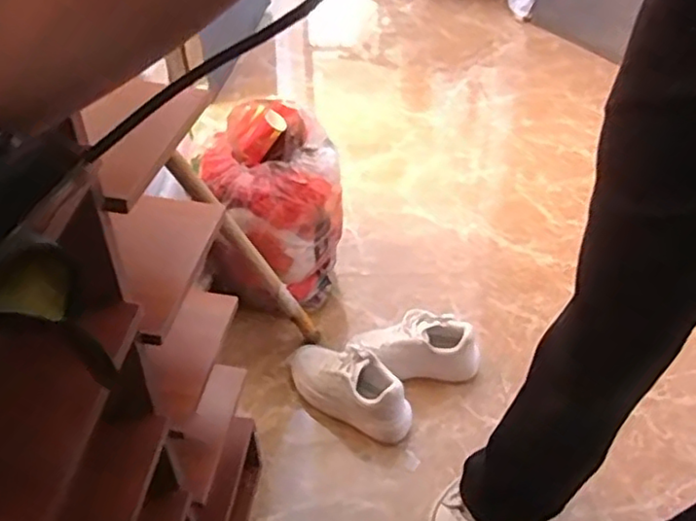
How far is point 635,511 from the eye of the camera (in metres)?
0.945

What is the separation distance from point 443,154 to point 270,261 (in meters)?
0.821

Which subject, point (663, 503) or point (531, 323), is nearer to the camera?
point (663, 503)

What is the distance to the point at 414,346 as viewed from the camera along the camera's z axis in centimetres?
107.5

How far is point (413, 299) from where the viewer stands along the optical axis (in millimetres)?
1249

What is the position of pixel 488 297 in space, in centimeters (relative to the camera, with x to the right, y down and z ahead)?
(27.6, 7.4, 126.2)

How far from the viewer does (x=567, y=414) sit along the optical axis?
58.4 centimetres

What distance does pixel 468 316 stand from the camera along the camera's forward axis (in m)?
1.232

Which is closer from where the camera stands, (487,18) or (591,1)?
(591,1)

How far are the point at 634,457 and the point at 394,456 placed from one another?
0.380 m

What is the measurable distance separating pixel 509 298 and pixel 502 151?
59.9 cm

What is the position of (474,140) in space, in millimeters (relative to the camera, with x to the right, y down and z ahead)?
(350, -333, 1775)

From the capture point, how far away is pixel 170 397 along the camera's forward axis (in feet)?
1.985

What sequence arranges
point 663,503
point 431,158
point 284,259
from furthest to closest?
1. point 431,158
2. point 284,259
3. point 663,503

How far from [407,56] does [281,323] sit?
5.076 feet

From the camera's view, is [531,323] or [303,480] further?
[531,323]

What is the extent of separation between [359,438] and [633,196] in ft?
2.148

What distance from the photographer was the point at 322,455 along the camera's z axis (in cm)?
103.1

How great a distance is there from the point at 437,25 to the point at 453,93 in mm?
492

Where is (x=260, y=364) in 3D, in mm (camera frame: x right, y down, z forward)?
(-157, 185, 1147)

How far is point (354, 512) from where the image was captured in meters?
0.932

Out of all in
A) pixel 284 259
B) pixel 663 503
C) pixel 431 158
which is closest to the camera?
pixel 663 503

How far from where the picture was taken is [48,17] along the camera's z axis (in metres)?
0.248
